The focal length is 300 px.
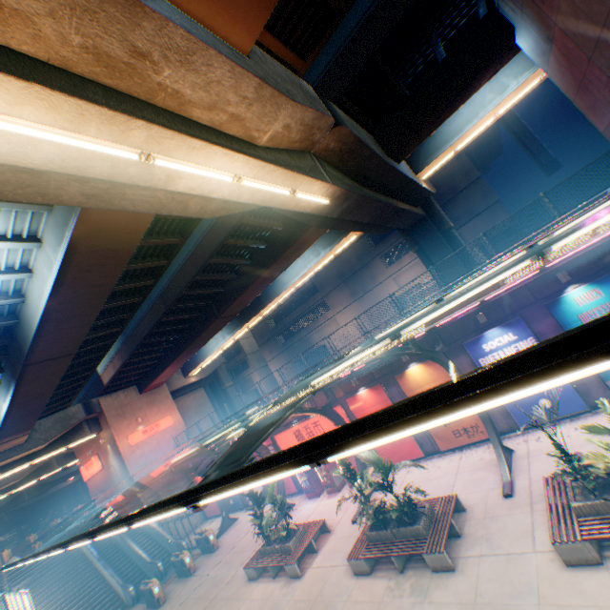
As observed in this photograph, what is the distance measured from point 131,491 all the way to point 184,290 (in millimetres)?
12058

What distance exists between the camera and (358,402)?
58.7ft

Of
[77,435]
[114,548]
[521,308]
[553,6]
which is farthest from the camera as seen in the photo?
[77,435]

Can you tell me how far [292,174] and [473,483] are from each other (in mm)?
13512

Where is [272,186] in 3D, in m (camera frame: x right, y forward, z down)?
(-0.99, 9.16, -3.57)

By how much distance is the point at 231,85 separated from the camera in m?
6.41

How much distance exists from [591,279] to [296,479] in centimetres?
2055

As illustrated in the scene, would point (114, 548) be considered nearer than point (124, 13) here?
No

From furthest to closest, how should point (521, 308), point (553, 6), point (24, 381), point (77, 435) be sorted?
point (77, 435)
point (24, 381)
point (521, 308)
point (553, 6)

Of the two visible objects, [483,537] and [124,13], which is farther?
[483,537]

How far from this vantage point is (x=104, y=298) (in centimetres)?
1252

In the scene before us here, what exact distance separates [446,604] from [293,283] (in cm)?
2029

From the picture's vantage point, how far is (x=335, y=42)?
1134 cm

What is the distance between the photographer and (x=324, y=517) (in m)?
16.6

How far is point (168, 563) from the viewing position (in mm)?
23344

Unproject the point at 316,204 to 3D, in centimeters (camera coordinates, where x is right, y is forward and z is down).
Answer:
(46, 1181, -389)

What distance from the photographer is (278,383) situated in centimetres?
5403

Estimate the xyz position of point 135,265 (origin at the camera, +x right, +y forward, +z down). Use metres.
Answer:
(-7.77, 14.01, -1.82)

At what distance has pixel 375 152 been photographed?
12555 millimetres

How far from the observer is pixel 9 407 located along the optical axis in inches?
671

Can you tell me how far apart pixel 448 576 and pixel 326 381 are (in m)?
7.84

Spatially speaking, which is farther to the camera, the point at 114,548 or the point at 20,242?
the point at 114,548

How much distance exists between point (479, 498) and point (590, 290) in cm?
882
